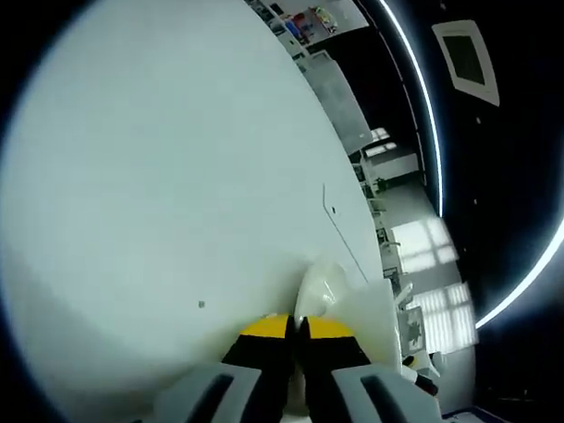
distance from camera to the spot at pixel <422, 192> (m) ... 5.03
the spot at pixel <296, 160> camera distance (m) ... 0.24
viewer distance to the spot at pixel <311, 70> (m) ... 0.67
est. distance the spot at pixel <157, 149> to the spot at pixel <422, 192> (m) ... 6.71
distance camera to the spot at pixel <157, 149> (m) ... 0.08
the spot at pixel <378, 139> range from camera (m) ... 4.97
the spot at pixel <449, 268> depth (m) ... 3.34
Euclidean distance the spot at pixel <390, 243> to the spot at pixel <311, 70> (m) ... 4.33
